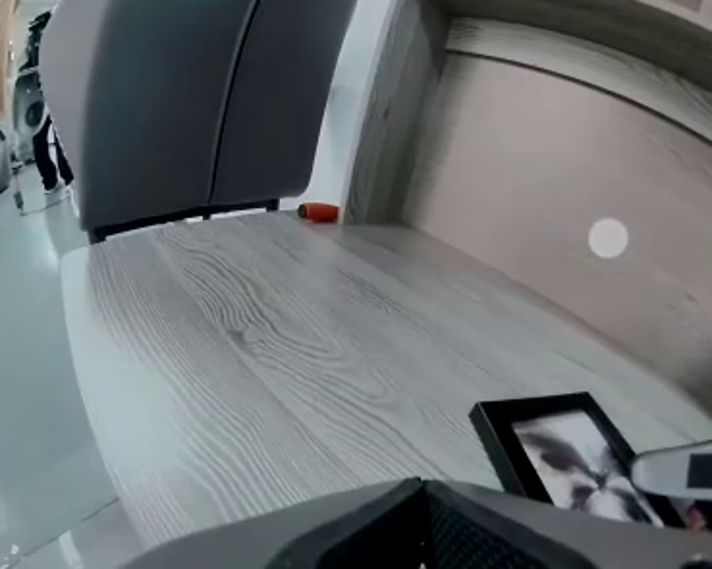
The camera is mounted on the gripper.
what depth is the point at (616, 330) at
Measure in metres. Approx. 0.288 m
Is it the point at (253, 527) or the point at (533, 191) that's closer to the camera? The point at (253, 527)
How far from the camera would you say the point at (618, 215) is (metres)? Approx. 0.269 m
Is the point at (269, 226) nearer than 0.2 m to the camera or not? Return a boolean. False
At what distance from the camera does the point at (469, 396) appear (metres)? Approx. 0.173 m
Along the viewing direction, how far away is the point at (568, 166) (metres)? Approx. 0.302 m
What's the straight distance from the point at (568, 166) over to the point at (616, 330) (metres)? Approx. 0.227 m
